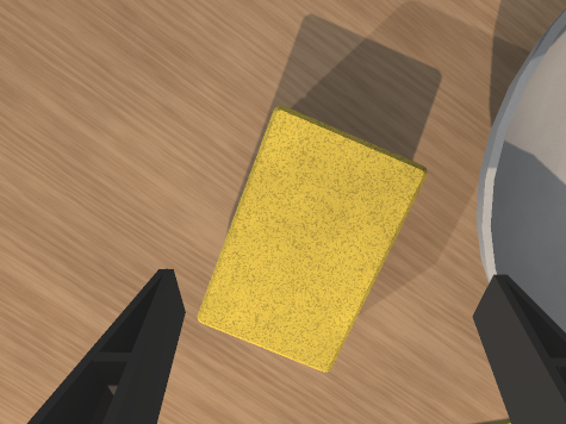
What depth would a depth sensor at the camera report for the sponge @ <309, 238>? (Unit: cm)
roughly 17.1 centimetres
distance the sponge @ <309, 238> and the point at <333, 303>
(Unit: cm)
roughly 3.2 centimetres
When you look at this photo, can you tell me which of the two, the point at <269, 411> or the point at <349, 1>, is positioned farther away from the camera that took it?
the point at <269, 411>
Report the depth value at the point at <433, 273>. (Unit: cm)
roughly 20.6 centimetres
